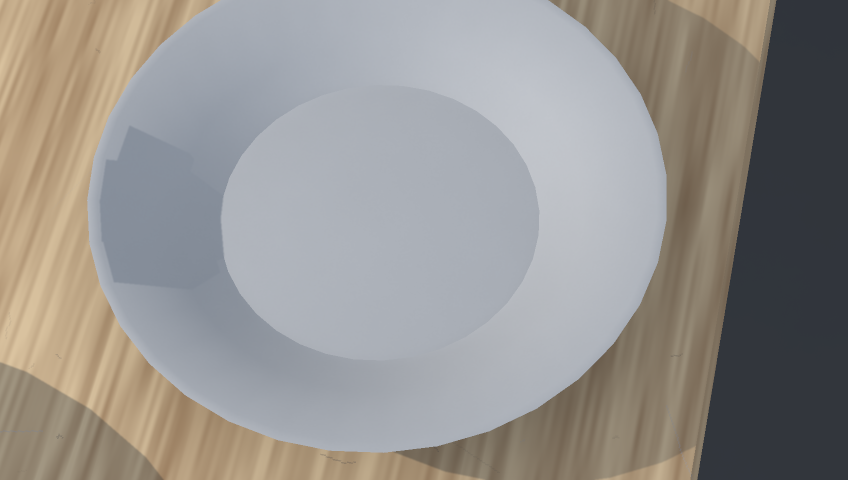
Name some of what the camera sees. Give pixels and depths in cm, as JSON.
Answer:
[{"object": "plate", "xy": [377, 214], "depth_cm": 66.0}]

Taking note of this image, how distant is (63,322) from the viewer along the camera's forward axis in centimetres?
64.8

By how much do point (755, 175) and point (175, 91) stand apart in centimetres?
94.2

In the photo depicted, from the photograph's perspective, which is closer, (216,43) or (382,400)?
(382,400)

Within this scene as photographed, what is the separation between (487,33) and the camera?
0.681m

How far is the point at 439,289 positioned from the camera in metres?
0.646

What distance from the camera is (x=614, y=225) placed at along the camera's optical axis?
0.643m

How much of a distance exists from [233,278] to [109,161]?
0.052 meters

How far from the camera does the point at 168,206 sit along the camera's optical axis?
25.79 inches

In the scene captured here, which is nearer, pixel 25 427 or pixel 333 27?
pixel 25 427

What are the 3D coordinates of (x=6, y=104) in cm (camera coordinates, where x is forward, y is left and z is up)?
(68.9, 13.4, 4.3)

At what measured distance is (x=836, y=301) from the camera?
1.503 m

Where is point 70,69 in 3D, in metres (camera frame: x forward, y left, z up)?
(0.695, 0.114, 0.055)

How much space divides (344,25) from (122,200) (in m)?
0.094

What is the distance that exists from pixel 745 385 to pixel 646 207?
853 millimetres

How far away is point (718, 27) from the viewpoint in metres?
0.697

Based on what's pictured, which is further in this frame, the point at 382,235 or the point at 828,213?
the point at 828,213

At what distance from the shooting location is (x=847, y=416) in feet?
4.785
